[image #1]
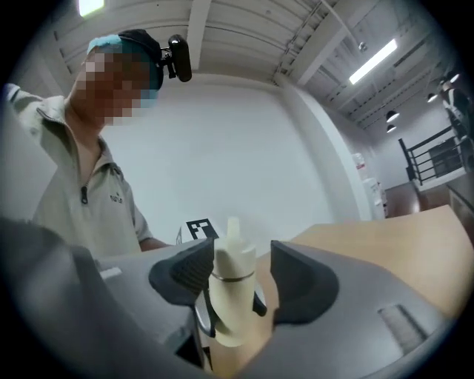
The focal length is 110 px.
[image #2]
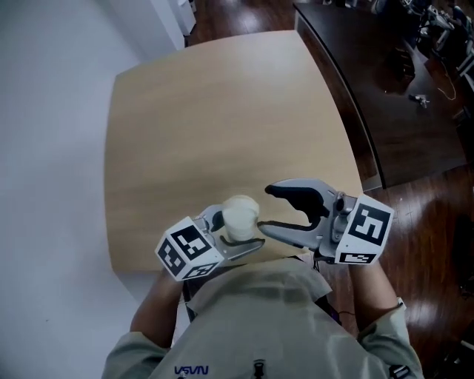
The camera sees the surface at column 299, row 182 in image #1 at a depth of 93.2 cm.
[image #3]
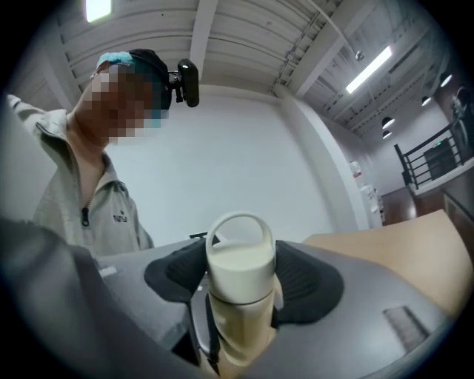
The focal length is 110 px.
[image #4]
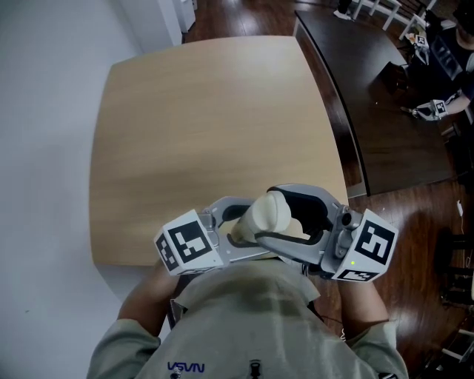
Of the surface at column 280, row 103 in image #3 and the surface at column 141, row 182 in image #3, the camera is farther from the surface at column 280, row 103 in image #3.
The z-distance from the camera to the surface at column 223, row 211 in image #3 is 70.9 cm.
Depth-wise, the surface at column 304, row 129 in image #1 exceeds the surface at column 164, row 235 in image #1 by 59.4 cm.
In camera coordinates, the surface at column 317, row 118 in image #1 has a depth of 100.3 cm.
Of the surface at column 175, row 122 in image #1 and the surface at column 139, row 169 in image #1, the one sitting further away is the surface at column 175, row 122 in image #1.
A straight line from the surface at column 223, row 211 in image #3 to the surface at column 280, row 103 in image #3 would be 167.7 cm long.
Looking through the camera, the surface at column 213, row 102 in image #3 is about 104.0 cm away.
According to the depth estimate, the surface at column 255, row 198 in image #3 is 81.0 cm from the camera.
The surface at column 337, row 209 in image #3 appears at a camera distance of 98.0 cm.
